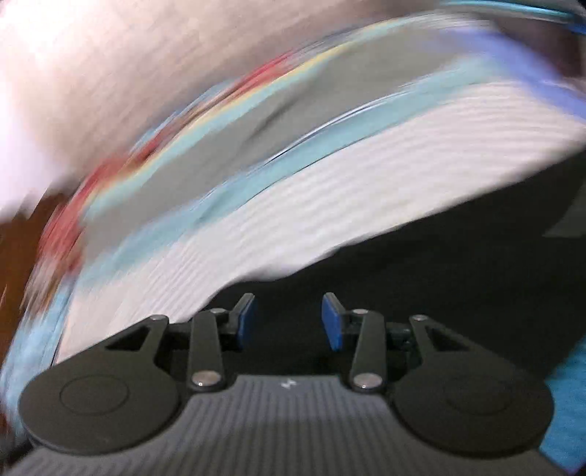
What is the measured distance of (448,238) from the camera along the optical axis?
22.7 centimetres

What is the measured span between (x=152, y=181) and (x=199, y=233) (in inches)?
15.02

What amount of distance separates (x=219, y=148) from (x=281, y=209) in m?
0.352

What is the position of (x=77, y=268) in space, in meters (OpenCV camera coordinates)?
(-0.829, 0.131, 0.841)

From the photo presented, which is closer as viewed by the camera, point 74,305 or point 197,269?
point 197,269

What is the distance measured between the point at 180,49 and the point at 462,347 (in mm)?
1456

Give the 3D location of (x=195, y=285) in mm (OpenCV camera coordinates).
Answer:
(-153, 85, 438)

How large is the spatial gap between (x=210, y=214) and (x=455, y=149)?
0.496 meters

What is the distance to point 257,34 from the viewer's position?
103.4 centimetres

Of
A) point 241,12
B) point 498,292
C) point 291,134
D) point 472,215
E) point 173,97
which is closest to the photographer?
point 498,292

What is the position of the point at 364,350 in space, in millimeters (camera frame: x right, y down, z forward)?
(21, 32, 68)

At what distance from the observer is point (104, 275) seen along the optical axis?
725 mm

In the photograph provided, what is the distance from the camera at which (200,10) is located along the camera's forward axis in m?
0.906

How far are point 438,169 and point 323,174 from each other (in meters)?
0.195

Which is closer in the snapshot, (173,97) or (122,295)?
(122,295)

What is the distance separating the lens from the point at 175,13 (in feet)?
2.930

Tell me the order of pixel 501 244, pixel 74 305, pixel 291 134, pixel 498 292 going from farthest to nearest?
pixel 74 305
pixel 291 134
pixel 501 244
pixel 498 292

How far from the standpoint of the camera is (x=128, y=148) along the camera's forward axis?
1.284 meters

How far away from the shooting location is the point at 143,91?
44.39 inches

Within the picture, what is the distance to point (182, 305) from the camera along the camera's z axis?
42.0cm

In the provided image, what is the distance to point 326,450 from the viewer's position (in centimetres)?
3.6

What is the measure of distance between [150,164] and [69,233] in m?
0.509

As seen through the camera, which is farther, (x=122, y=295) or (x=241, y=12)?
(x=241, y=12)
